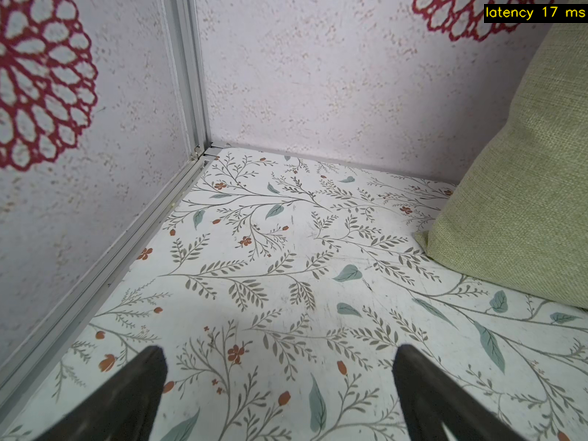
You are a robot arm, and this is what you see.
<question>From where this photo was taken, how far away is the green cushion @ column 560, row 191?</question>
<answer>The depth at the green cushion @ column 560, row 191 is 183 millimetres.</answer>
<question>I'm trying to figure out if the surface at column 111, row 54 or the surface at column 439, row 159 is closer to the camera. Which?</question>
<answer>When the surface at column 111, row 54 and the surface at column 439, row 159 are compared by distance to the camera, the closer is the surface at column 111, row 54.</answer>
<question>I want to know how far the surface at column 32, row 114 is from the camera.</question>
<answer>Measured from the camera, the surface at column 32, row 114 is 214 millimetres away.</answer>
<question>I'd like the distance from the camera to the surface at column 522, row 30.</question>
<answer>The estimated depth of the surface at column 522, row 30 from the camera is 309 millimetres.</answer>
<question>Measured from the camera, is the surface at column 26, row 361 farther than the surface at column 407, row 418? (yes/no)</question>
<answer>Yes</answer>
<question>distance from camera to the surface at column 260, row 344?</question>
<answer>Along the camera's viewing axis, the surface at column 260, row 344 is 205 millimetres out.</answer>
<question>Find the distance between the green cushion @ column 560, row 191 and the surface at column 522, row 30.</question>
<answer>The estimated distance from the surface at column 522, row 30 to the green cushion @ column 560, row 191 is 249 millimetres.</answer>
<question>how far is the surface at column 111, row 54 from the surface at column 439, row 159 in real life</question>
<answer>The distance of the surface at column 439, row 159 from the surface at column 111, row 54 is about 483 millimetres.</answer>
